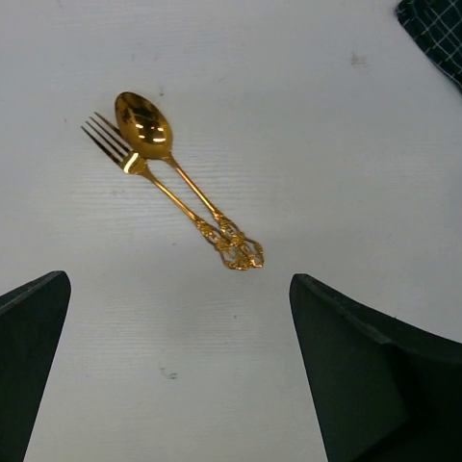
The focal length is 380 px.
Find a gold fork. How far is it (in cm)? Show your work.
Position in the image: (123, 156)
Opposite edges: (86, 120), (247, 269)
Size in the image = √((247 − 86)² + (269 − 120)²) = 219 px
Real size ≈ 21.0 cm
Depth = focal length × real size / size in the image = 380 × 21.0 / 219 = 36.4 cm
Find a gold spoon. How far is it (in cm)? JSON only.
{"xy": [144, 127], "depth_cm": 33.5}
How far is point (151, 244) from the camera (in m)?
0.365
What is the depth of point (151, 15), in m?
0.356
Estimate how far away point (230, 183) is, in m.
0.363
